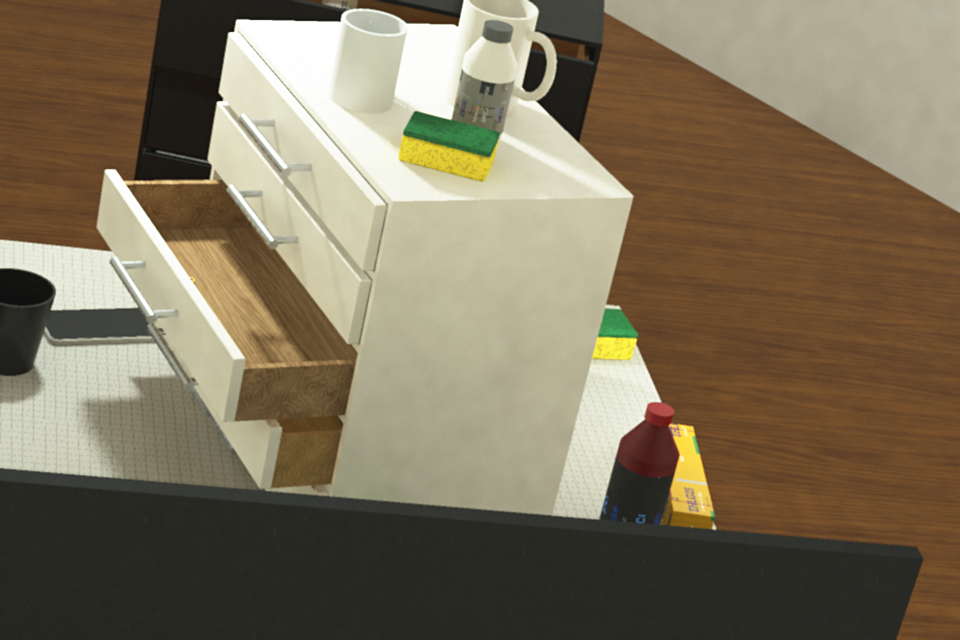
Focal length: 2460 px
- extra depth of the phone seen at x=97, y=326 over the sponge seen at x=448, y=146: 0.45 m
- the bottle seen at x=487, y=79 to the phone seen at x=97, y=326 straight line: 0.66 m
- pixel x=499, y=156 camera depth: 2.49 m
